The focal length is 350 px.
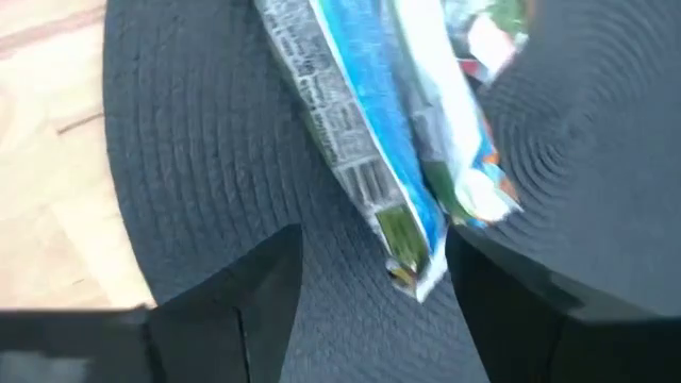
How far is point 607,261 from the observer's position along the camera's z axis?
0.18m

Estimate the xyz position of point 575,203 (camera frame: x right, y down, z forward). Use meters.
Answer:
(0.116, 0.006, 0.166)

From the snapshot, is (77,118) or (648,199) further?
(648,199)

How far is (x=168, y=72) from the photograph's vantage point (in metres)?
0.12

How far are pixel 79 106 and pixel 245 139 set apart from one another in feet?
0.18

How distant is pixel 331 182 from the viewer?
0.14 meters

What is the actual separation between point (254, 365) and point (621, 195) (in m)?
0.19

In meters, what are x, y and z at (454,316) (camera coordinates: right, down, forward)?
(0.054, 0.058, 0.158)

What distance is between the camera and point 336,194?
0.448 feet

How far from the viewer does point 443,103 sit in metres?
0.11

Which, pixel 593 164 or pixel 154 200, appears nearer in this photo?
pixel 154 200

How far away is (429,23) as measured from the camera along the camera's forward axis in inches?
4.27

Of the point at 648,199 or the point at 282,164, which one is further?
the point at 648,199

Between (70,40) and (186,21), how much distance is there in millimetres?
37

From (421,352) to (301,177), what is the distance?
0.10 metres

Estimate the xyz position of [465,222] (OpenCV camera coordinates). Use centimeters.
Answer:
(4.9, 1.2, 13.2)

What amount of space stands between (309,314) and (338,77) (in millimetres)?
93

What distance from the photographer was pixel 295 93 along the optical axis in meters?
0.12

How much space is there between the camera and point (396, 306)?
15.0 cm

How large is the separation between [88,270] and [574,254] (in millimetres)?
212

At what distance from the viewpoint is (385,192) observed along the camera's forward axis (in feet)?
0.37
